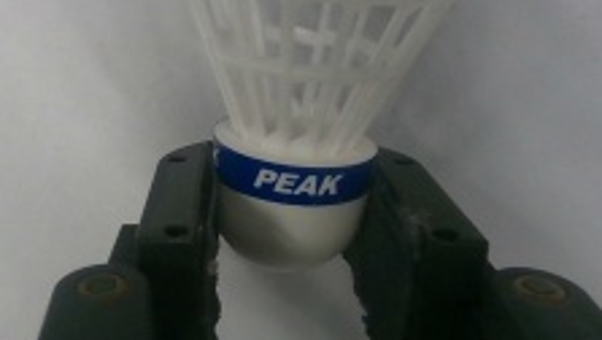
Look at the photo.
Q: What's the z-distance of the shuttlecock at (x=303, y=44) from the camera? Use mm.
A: Approx. 62 mm
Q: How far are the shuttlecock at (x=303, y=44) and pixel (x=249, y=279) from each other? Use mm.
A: Approx. 74 mm
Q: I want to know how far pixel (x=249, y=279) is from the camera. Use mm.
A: Approx. 125 mm
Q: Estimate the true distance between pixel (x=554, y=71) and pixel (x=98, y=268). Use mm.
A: Approx. 101 mm
